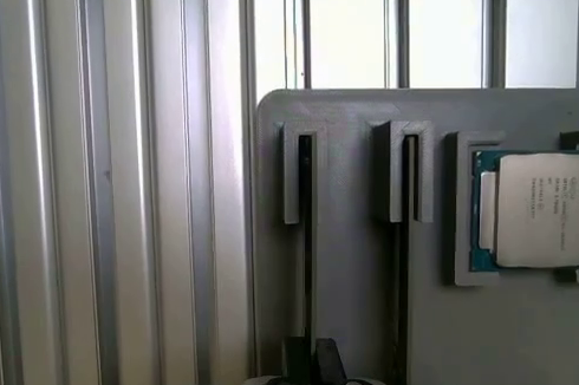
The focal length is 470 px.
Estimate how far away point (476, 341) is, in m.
0.186
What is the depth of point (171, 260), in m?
0.188
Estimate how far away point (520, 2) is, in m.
0.185
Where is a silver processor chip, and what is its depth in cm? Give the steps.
Position in the image: (546, 189)
Endpoints: (546, 154), (546, 267)
Size in pixels = 267 − 154 = 113 px
Actual size ≈ 4.2 cm
Depth = focal length × actual size / size in pixels = 470 × 4.2 / 113 = 17.5 cm
